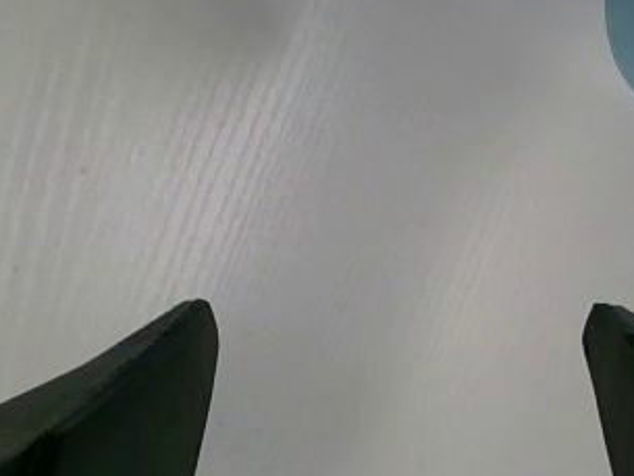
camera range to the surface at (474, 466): 355mm
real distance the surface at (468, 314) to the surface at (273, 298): 80mm
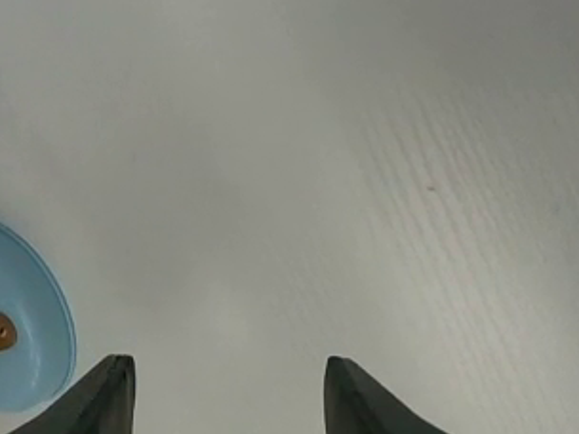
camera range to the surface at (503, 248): 254mm
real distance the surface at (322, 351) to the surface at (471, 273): 72mm
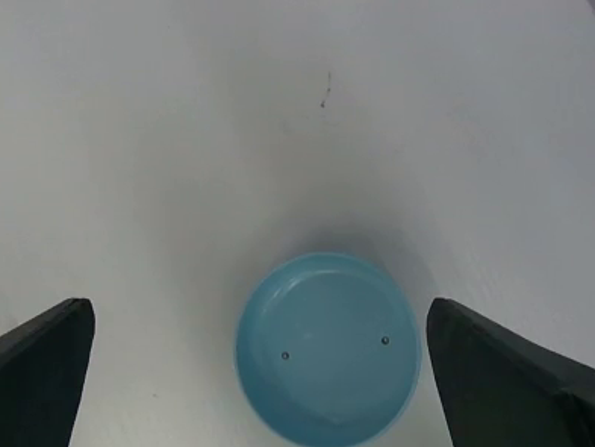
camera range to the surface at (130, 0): 400mm
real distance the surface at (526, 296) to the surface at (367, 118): 147mm
